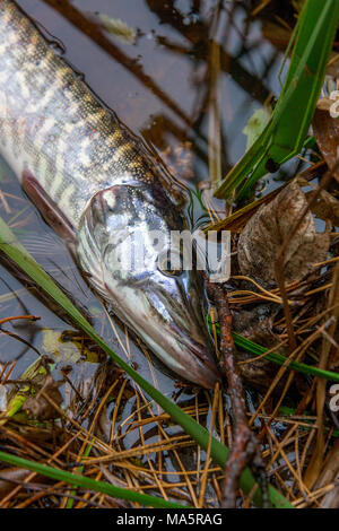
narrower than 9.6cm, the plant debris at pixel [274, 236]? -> yes
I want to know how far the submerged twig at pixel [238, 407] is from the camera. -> 35.2cm
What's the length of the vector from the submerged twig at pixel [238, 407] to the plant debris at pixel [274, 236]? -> 10.7cm
